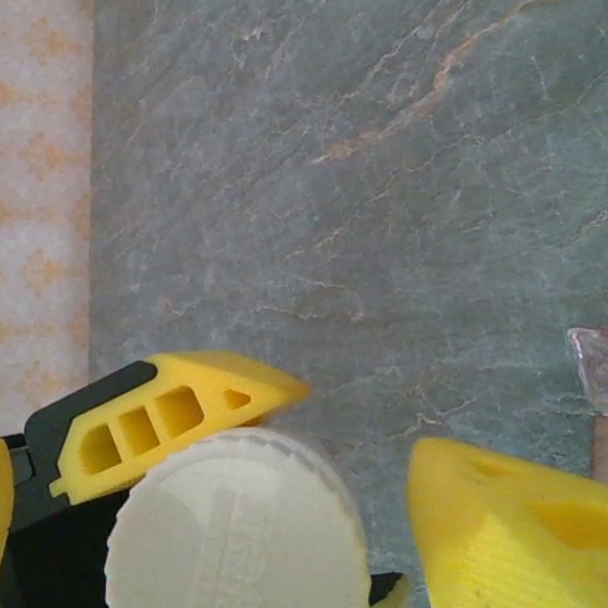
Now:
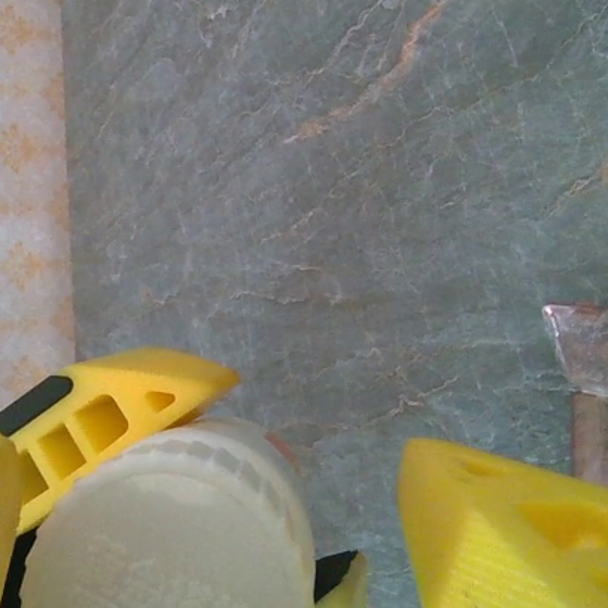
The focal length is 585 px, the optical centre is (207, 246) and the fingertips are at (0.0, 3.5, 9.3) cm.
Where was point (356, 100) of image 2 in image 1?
[387, 125]
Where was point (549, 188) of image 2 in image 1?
[575, 217]
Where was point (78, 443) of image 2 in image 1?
[154, 426]
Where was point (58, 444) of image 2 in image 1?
[136, 424]
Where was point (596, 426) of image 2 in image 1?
out of view
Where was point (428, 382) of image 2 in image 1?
[447, 401]
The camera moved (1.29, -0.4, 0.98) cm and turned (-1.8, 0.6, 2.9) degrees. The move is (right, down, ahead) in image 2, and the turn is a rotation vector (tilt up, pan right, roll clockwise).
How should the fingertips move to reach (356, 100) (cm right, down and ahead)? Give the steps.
In image 1: (387, 125)
Lens distortion: small
Corrected for the turn = (387, 125) rotated by (1.8, -0.6, -2.9) degrees = (375, 97)
Shift in x = 375 − 356 = 19 px
Pixels from centre = 375 − 207 = 168 px
Depth = (focal length × move right − pixels from centre × move ahead) / shift = (585 × 1.29 − 168 × 0.98) / 19 = (754.65 − 164.64) / 19 = 590.01 / 19 = 31.1 cm
Right of the camera = (x − centre x) × depth / focal length = (356 − 207) × 31.1 / 585 = 7.9 cm
Down from the camera = (y − centre y) × depth / focal length = (100 − 246) × 31.1 / 585 = -7.8 cm
Offset = (right, down, depth) − fingertips = (7.9, -7.8, 31.1) − (0.0, 3.5, 9.3) = (7.9, -11.3, 21.8) cm
Between the fingers? no
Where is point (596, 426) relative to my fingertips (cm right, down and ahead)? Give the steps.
In image 1: out of view, so can't triangulate
Depth ≈ 21.5 cm
Right of the camera ≈ 14.5 cm
Down from the camera ≈ 6.7 cm
Offset = (right, down, depth) − fingertips = (14.5, 6.7, 21.5) − (0.0, 3.5, 9.3) = (14.5, 3.2, 12.2) cm
Between the fingers? no
